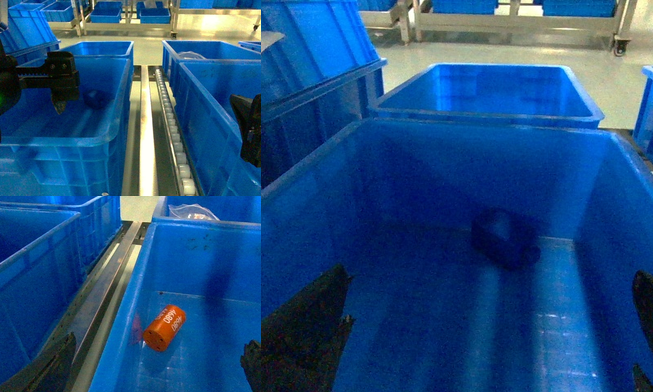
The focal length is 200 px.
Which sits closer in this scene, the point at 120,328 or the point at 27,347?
the point at 120,328

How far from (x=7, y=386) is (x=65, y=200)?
3.108 ft

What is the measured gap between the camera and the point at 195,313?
0.408 meters

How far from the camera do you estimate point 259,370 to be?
0.275ft

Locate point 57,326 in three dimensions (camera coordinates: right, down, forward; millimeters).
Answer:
(-136, 61, 382)

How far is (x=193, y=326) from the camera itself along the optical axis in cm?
38.0

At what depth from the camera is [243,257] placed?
0.385 metres

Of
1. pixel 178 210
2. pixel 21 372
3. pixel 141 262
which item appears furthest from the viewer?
pixel 178 210

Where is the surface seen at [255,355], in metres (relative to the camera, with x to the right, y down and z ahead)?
(0.057, 0.028, 0.091)

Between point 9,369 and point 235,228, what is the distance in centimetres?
42.3

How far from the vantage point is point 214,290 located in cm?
43.6

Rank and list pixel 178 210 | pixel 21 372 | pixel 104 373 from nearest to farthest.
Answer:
pixel 21 372, pixel 104 373, pixel 178 210

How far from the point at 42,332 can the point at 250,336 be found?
36.6cm

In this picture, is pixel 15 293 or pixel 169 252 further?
pixel 169 252

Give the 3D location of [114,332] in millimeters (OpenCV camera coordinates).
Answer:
(-13, 30, 159)

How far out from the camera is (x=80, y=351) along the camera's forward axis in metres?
0.318

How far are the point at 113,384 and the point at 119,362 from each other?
0.017 metres

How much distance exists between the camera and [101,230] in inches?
24.75

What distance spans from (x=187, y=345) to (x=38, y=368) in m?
0.302

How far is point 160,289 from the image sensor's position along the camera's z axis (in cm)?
45.5

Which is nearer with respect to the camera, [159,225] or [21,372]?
[21,372]

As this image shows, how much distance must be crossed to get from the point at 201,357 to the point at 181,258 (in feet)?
0.627

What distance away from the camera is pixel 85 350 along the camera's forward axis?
0.335 m
